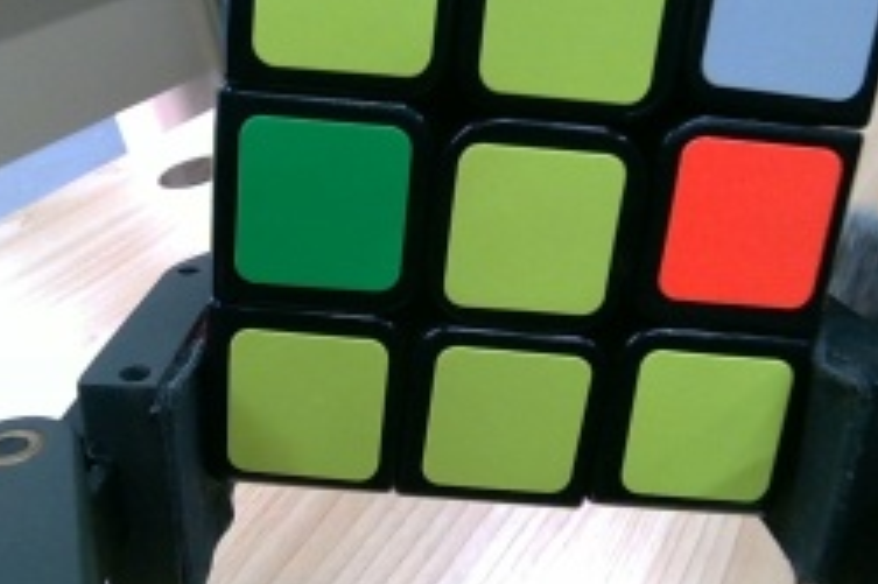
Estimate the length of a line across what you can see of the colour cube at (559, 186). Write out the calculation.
True size ≈ 6.2 cm
Edges: (219, 169), (844, 201)
Size in the image = √((844 − 219)² + (201 − 169)²) = 626 px
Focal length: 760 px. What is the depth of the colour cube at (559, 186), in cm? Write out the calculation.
Depth = focal length × true size ÷ size in the image = 760 × 6.2 ÷ 626 = 7.5 cm
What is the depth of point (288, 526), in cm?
23.6
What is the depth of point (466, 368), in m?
0.080
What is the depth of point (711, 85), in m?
0.072
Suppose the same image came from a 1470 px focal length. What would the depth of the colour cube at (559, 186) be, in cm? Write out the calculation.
Depth = focal length × true size ÷ size in the image = 1470 × 6.2 ÷ 626 = 14.6 cm
